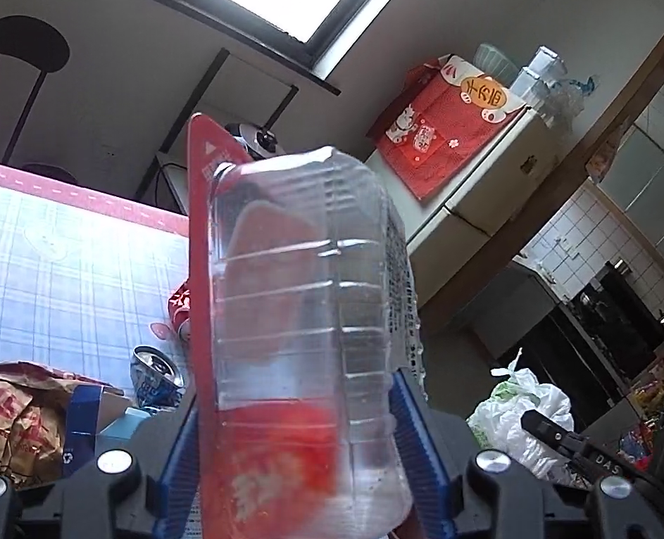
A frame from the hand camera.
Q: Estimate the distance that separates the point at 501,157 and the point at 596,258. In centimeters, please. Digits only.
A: 249.9
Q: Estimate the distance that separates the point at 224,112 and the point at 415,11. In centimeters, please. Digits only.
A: 87.4
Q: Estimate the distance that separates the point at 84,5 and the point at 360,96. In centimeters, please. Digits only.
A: 115.3
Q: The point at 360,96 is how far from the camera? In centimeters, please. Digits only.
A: 173.1
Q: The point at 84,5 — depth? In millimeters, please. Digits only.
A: 904
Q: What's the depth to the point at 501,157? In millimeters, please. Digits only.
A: 1469
